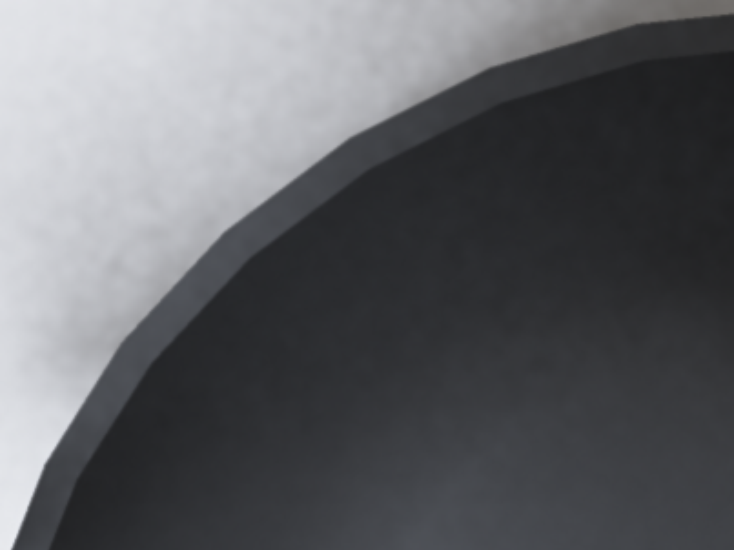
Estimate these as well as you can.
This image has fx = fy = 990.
Does the camera see the bowl @ x=611, y=410 from a shorter distance than pixel x=193, y=408?
Answer: No.
Does the camera see pixel x=536, y=439 from a shorter distance than pixel x=489, y=173?
Answer: No.
What's the depth to pixel x=150, y=539?
Answer: 0.100 m.
I'm checking: pixel x=152, y=102 further than 0.047 m from the camera?
Answer: Yes.
Give me the depth of pixel x=705, y=374.
Answer: 0.119 m.
I want to know how far pixel x=204, y=243 is from the camera.
Answer: 0.115 m.
Give an estimate of the distance between pixel x=204, y=243 and the bowl @ x=611, y=410.
Answer: 0.053 m.
